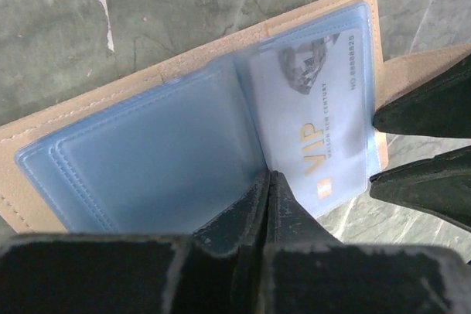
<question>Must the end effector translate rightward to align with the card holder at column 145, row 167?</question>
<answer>No</answer>
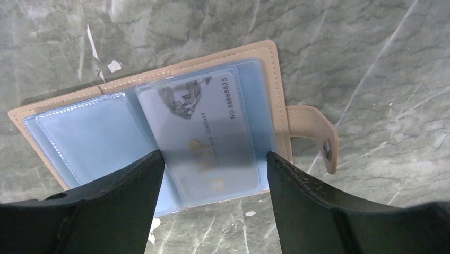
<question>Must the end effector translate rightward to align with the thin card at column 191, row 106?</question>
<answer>No</answer>
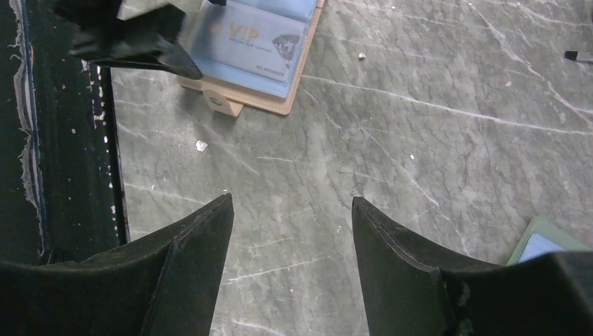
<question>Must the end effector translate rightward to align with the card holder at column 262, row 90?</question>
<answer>No</answer>
